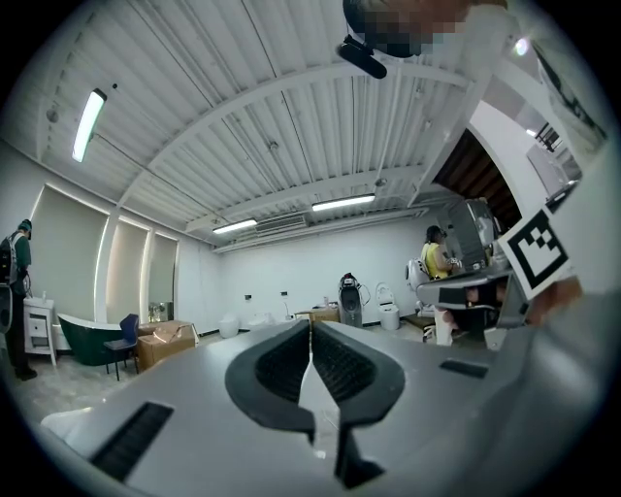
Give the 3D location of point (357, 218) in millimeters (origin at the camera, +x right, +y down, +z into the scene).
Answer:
(1221, -732, 3526)

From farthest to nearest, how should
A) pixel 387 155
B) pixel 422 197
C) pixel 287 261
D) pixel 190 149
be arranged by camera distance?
pixel 287 261, pixel 422 197, pixel 387 155, pixel 190 149

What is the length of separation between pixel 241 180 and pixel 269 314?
3.313 metres

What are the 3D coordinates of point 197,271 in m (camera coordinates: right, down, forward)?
(-3.342, 0.699, 3.772)

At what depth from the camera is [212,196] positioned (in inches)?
101.19

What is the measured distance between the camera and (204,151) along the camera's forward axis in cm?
160.5

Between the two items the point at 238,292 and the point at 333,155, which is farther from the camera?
the point at 238,292

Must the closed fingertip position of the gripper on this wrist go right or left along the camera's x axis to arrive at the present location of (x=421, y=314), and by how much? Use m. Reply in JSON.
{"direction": "right", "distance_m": 1.952}

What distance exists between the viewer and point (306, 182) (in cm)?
262.3

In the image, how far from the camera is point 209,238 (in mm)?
4090

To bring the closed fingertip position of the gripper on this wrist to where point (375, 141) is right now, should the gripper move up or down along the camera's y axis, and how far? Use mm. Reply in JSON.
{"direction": "up", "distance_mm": 1678}

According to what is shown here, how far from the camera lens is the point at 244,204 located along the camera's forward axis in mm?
2892

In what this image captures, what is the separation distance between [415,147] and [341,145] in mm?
1322

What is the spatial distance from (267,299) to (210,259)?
2338 mm

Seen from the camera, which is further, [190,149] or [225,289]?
[225,289]

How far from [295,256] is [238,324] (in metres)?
2.671

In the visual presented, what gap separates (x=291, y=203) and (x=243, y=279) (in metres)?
2.878

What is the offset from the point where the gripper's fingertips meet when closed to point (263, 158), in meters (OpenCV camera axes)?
(-0.697, -1.420, 1.874)

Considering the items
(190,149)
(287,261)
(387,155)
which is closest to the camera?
(190,149)

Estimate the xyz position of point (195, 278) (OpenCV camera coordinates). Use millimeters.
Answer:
(-3337, 887, 3661)

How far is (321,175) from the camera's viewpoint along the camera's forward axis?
249.0 cm

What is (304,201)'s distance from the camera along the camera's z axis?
3222 mm

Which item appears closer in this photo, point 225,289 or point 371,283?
point 371,283

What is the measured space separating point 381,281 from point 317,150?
10.834 feet

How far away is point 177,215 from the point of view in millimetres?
2870

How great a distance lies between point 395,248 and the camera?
3.616 m

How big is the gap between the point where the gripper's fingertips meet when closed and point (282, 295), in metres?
4.175
